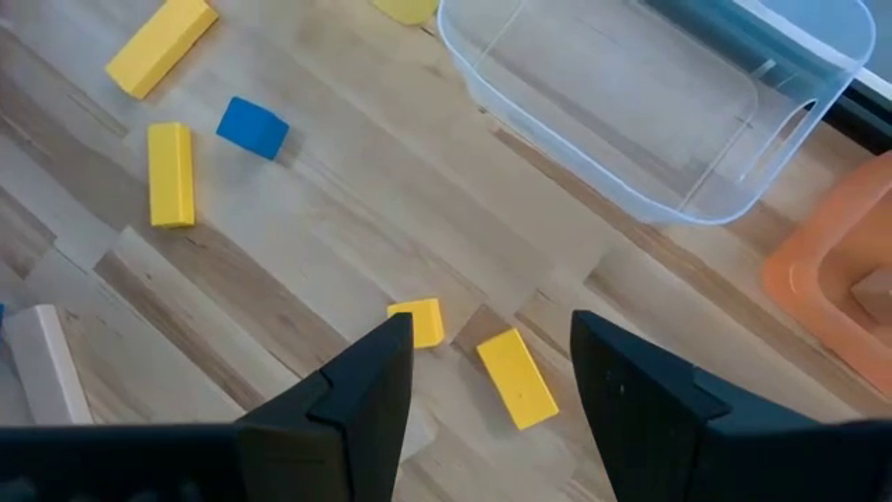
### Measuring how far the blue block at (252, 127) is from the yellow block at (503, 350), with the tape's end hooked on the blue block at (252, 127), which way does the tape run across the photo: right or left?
Right.

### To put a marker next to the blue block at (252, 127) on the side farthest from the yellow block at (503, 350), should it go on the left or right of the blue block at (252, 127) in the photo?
Left.

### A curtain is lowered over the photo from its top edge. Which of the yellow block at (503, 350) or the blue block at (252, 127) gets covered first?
The blue block.

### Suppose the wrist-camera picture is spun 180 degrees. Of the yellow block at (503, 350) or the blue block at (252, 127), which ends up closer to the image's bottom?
The blue block.

